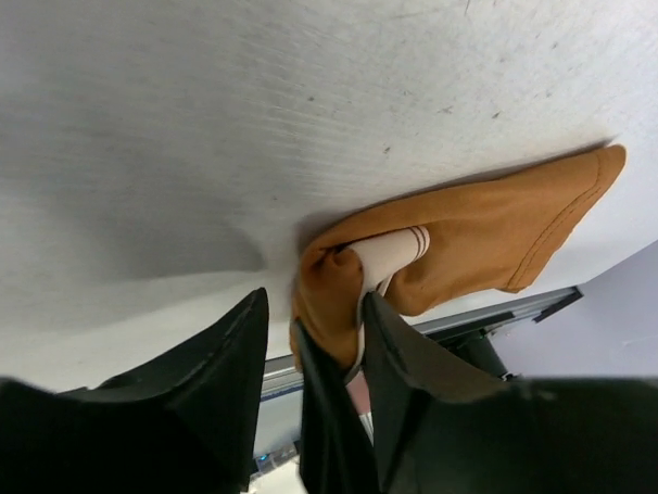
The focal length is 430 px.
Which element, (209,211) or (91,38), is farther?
(209,211)

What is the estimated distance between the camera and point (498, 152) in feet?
0.52

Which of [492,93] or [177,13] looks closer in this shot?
[177,13]

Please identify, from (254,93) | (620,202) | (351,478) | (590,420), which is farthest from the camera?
(620,202)

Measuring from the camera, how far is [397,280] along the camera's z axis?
0.19m

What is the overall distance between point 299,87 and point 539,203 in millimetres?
144

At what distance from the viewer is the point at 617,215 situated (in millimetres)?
333

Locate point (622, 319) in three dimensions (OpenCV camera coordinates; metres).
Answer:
(0.464, 0.115, 0.663)

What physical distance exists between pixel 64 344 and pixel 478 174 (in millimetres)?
163

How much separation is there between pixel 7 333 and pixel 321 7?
0.413ft

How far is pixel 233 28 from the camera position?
75 millimetres

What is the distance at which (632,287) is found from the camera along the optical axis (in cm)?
65.4

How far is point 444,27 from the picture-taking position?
0.10 m

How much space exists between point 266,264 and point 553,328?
2.393 feet

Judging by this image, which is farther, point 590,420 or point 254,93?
point 254,93

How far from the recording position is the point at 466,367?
0.266ft

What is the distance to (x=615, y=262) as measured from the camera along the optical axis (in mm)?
585

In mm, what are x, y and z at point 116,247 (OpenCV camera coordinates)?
(-56, 0, 112)

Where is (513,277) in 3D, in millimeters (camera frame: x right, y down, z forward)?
(118, 19, 271)

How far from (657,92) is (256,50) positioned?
0.18 m

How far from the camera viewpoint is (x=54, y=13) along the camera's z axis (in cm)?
6.2

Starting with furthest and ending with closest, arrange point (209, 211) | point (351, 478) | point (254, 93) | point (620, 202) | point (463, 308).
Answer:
point (463, 308) > point (620, 202) > point (351, 478) > point (209, 211) > point (254, 93)
